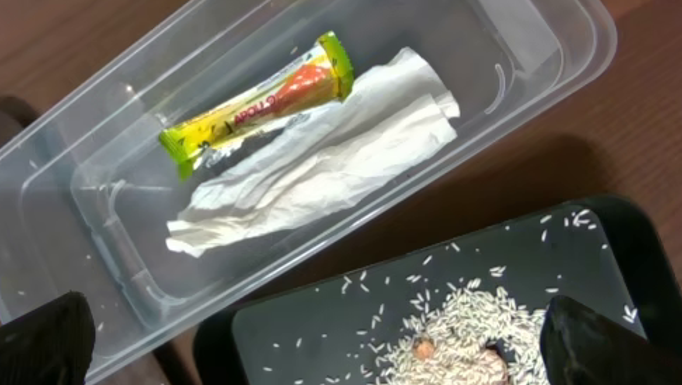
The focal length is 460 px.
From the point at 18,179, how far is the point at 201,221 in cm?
11.0

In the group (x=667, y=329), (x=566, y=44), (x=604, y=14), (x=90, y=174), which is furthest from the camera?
(x=90, y=174)

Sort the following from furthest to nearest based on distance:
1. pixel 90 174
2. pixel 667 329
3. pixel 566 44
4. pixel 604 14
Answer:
1. pixel 90 174
2. pixel 667 329
3. pixel 566 44
4. pixel 604 14

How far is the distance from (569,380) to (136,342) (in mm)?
317

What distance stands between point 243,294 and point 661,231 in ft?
0.870

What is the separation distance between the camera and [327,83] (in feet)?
0.936

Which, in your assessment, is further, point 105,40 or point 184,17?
point 105,40

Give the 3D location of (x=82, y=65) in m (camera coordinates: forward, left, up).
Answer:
(0.339, 0.203, 0.100)

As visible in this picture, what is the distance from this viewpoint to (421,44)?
29.4 centimetres

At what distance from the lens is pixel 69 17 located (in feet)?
1.112

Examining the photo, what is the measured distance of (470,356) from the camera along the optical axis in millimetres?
295

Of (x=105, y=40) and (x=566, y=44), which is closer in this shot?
(x=566, y=44)

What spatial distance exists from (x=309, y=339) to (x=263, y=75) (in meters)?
0.183

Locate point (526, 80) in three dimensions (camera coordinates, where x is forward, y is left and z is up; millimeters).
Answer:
(278, -112, 68)

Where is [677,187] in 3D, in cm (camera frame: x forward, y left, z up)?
(28.0, -19.8, 0.3)

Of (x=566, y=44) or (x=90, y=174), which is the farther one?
(x=90, y=174)

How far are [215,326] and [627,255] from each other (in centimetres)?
26.8

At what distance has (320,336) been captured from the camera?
31.3 centimetres

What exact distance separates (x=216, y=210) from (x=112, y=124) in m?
0.095

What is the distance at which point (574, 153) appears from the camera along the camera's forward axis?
11.33 inches

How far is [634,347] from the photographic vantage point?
0.075 m

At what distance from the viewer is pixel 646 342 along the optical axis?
0.250 feet

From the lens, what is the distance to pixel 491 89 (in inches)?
11.33
